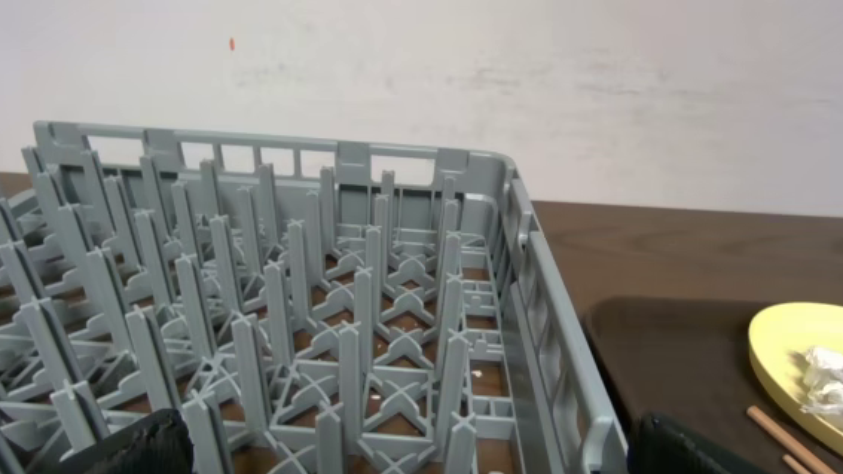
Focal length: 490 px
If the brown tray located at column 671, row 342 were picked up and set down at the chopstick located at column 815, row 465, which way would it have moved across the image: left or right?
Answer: Right.
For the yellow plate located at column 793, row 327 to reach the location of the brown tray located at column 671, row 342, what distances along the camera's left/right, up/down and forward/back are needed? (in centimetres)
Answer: Left by 10.0 cm / down by 1.1 cm / back by 0.2 cm.
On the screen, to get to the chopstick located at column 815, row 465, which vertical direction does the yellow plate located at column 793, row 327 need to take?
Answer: Down.
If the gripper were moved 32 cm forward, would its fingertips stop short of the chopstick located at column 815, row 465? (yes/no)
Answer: No.
